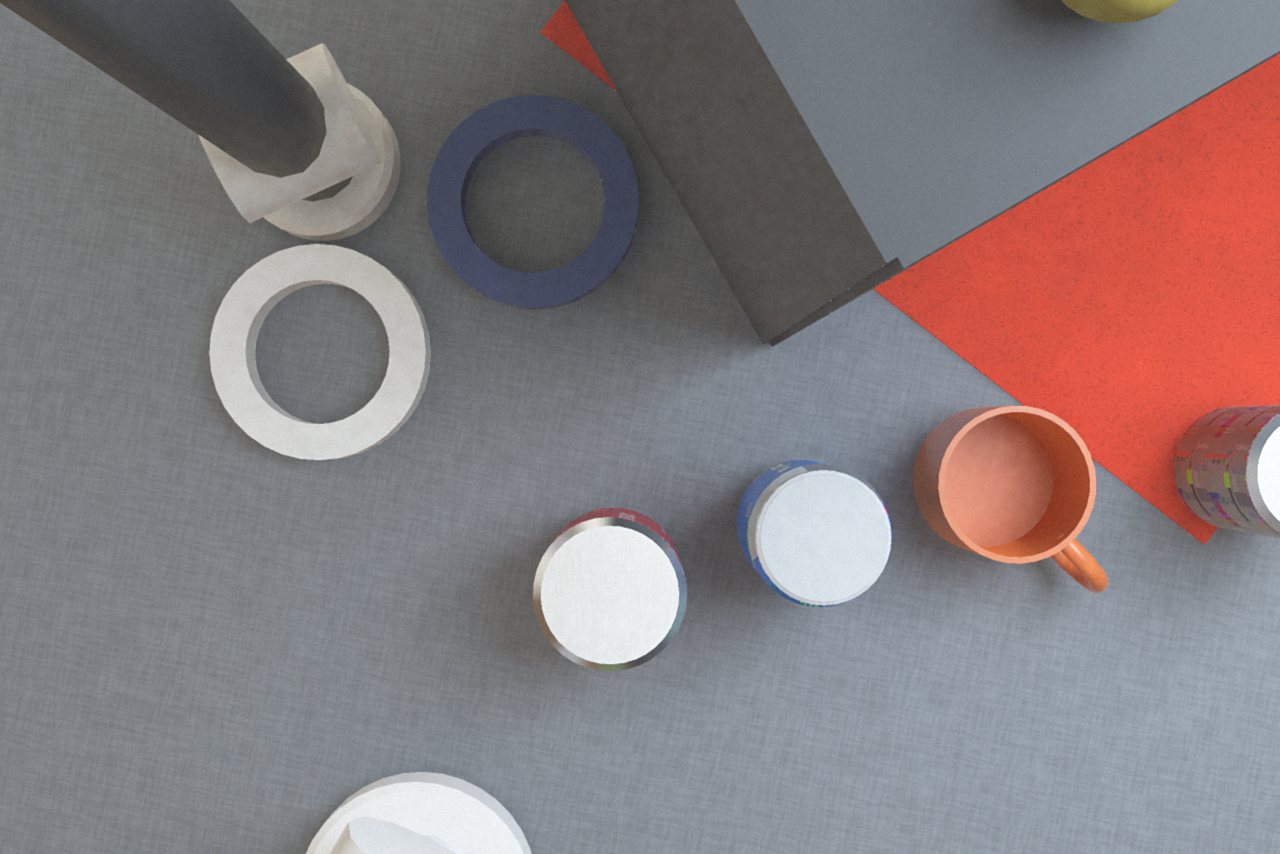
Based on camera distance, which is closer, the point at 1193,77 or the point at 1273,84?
the point at 1193,77

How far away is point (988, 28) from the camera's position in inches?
18.81

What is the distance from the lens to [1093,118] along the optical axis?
1.567 feet

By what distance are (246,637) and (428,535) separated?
113 mm

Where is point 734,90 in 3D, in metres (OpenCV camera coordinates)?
(0.030, -0.107, 0.564)

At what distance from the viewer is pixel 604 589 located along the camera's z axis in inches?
33.32

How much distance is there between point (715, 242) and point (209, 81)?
32.5 centimetres

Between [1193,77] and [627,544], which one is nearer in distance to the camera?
[1193,77]

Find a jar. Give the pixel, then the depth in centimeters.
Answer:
[814, 532], 83.0 centimeters

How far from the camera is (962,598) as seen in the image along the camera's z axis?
956mm

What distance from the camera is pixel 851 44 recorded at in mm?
478

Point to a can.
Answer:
(610, 590)

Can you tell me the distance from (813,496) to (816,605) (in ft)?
0.18

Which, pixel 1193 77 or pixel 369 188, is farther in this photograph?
pixel 369 188

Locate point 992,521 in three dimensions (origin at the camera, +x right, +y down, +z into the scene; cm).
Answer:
(18.9, 5.1, 95.2)

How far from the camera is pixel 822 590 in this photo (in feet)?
2.72

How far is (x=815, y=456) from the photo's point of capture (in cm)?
95.6

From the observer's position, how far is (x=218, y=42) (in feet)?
2.04

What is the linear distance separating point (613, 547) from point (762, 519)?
0.240 feet
